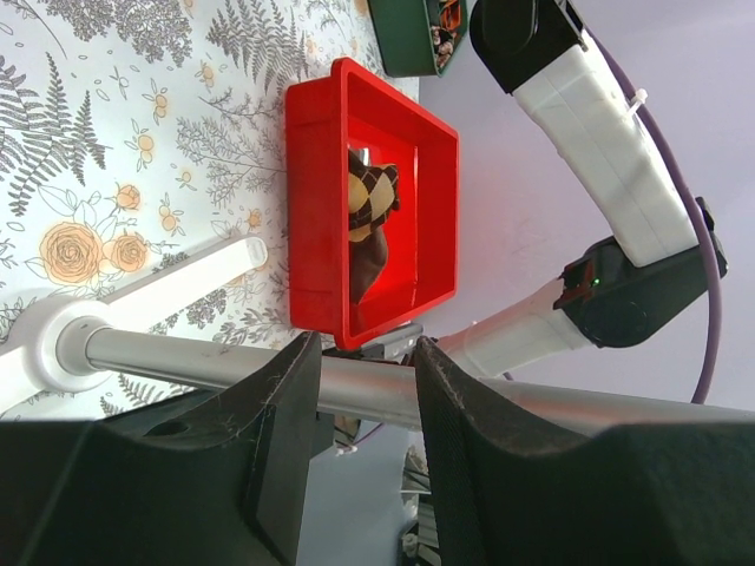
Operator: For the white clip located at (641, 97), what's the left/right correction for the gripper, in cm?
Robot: 19.7 cm to the right
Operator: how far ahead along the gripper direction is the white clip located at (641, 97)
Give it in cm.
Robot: 23.7 cm
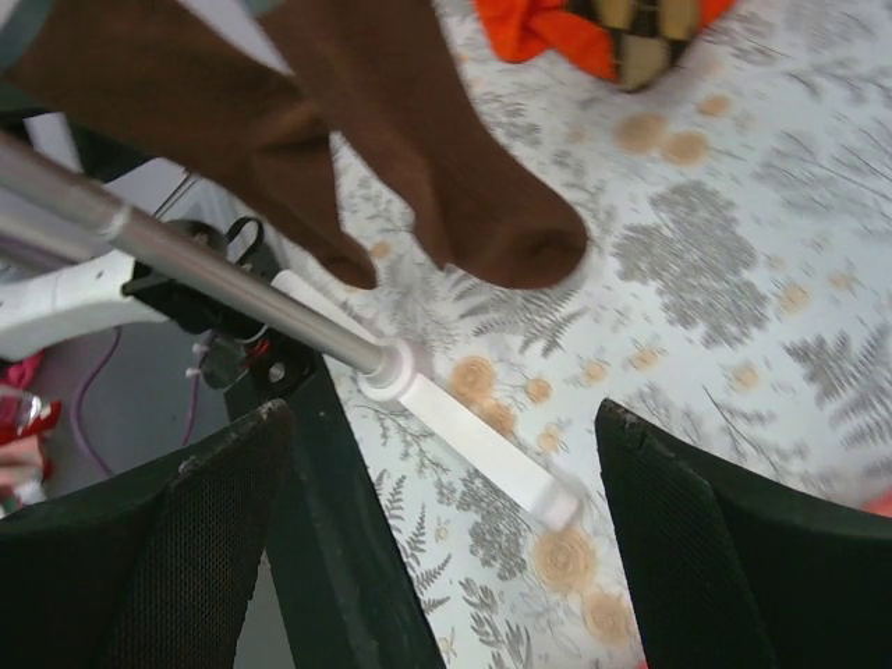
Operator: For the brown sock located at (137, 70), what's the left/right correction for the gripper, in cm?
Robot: 13.4 cm to the left
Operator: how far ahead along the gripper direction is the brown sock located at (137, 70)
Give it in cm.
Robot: 16.0 cm
